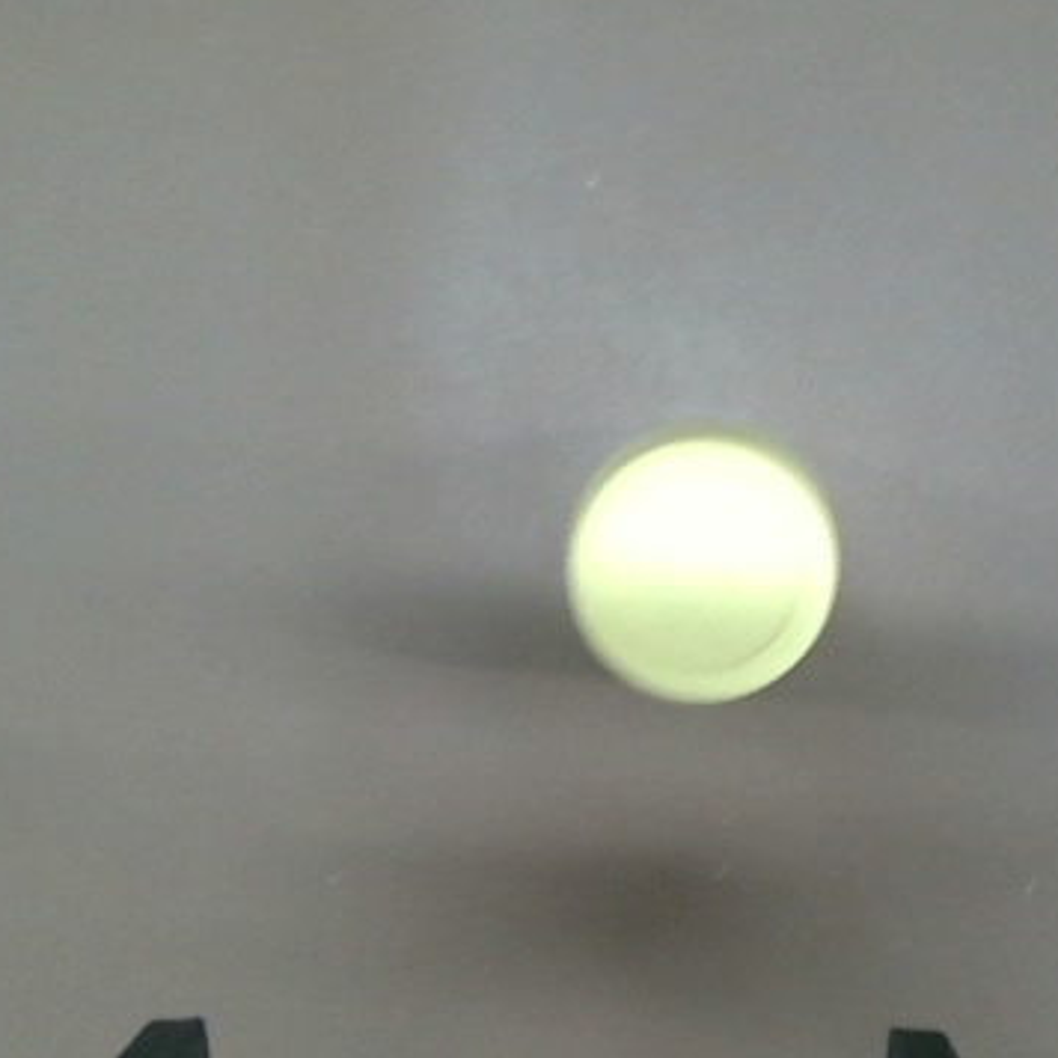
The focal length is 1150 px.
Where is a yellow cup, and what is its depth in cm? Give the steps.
Location: (702, 572)
Opposite edges: (566, 567), (839, 567)
Size in the image = 839 - 566 = 273 px
Actual size ≈ 5.8 cm
Depth = focal length × actual size / size in the image = 1150 × 5.8 / 273 = 24.4 cm
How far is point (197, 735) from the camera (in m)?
0.338
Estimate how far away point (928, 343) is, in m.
0.315
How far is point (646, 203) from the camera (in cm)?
31.5
